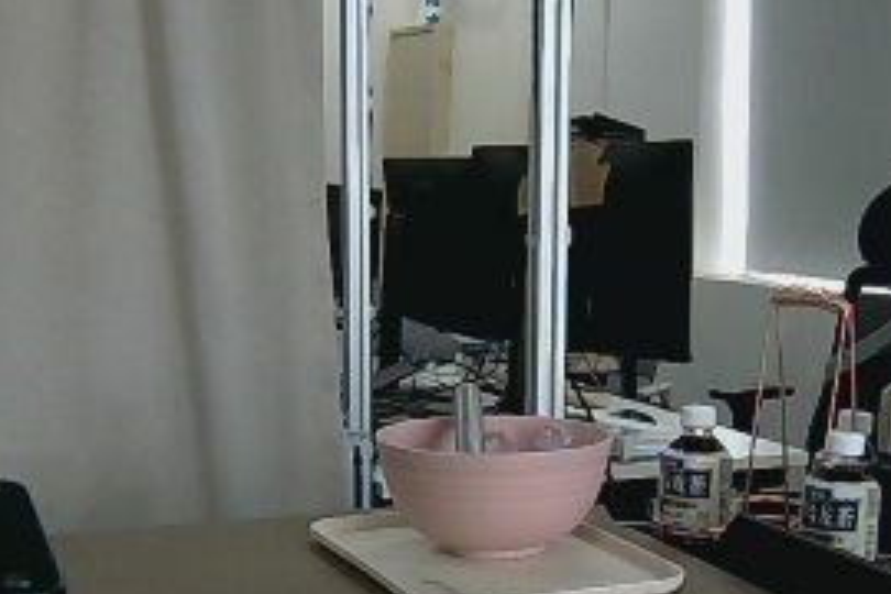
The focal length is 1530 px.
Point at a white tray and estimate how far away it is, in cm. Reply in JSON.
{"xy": [592, 565], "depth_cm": 122.4}
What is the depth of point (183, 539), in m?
1.300
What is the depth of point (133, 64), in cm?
182.5
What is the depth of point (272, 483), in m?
1.963
